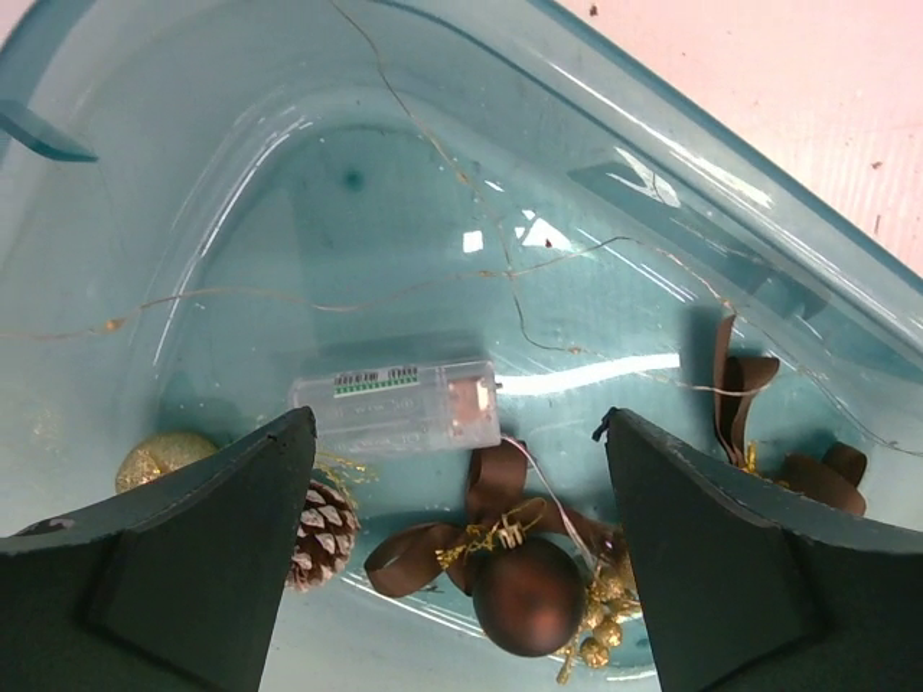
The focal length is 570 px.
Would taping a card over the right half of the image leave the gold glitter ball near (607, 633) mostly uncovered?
No.
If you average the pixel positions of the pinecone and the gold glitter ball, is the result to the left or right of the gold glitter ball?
Left.
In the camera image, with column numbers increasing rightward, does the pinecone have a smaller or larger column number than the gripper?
Smaller.
